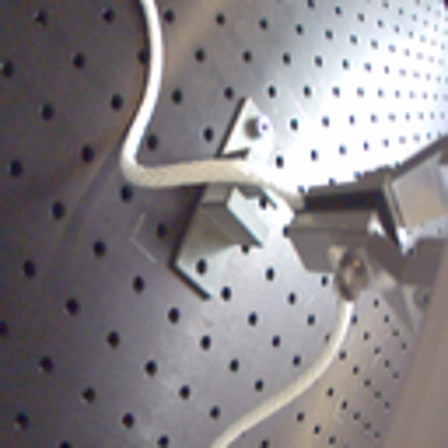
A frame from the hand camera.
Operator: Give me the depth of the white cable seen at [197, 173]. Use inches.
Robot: 5.4 inches.
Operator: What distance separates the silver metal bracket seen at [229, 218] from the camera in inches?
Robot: The depth is 7.3 inches.
